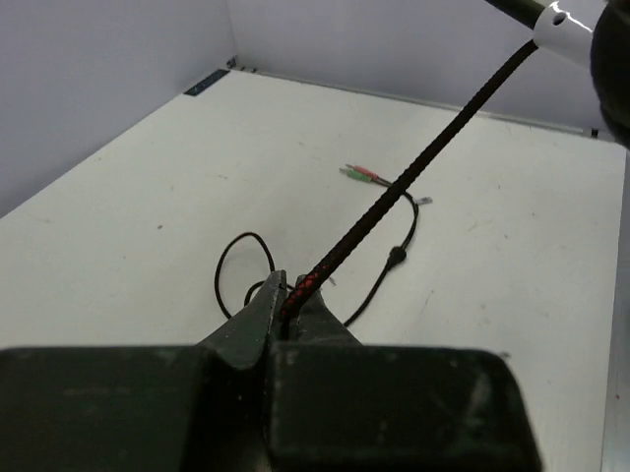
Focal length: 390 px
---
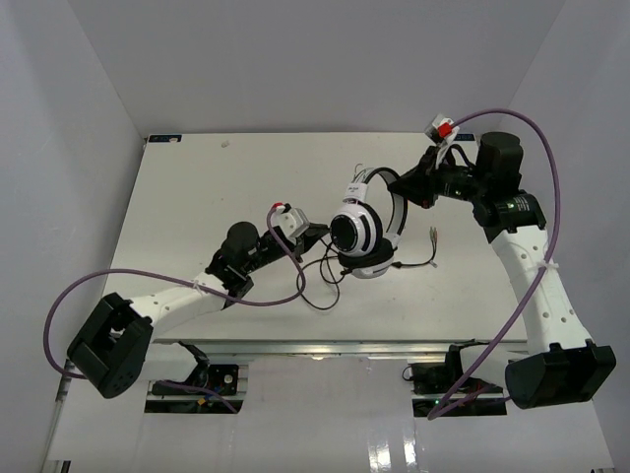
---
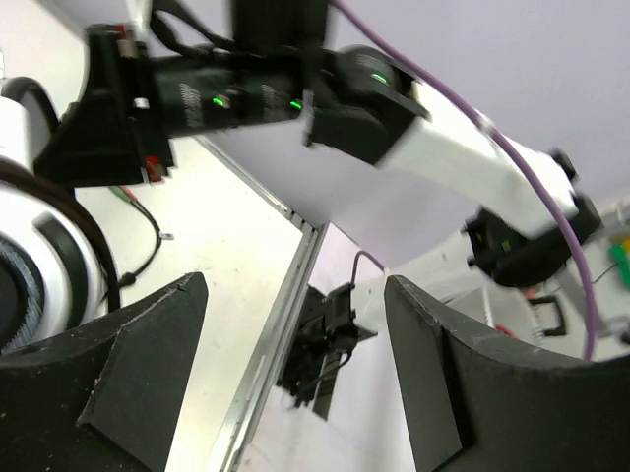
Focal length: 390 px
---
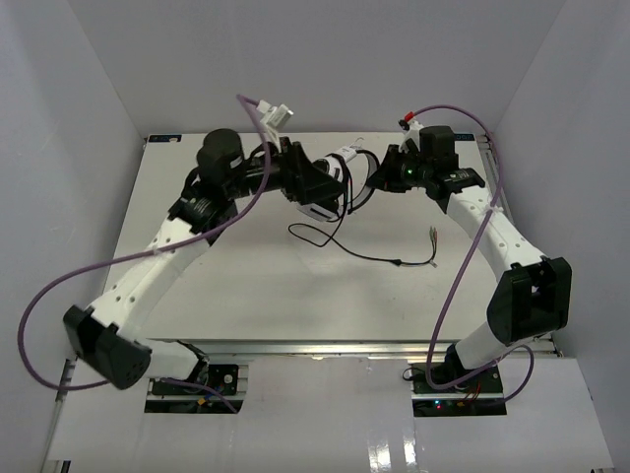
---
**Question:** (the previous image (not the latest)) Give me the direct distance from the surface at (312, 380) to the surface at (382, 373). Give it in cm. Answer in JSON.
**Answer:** {"value_cm": 18.4}

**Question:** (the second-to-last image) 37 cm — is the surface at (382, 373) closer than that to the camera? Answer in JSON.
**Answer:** {"value": false}

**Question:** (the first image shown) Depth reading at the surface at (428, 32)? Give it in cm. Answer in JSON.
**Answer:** {"value_cm": 60.0}

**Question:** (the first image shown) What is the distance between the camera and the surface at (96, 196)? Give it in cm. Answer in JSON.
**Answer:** {"value_cm": 52.8}

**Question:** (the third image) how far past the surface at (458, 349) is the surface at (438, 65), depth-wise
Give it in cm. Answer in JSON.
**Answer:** {"value_cm": 49.3}

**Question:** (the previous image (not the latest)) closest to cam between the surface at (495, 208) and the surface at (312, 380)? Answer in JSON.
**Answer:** {"value": "surface at (495, 208)"}

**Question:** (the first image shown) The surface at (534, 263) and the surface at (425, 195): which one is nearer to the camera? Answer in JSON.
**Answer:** {"value": "surface at (534, 263)"}

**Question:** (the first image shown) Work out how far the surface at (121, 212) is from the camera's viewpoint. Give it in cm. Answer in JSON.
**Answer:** {"value_cm": 50.3}

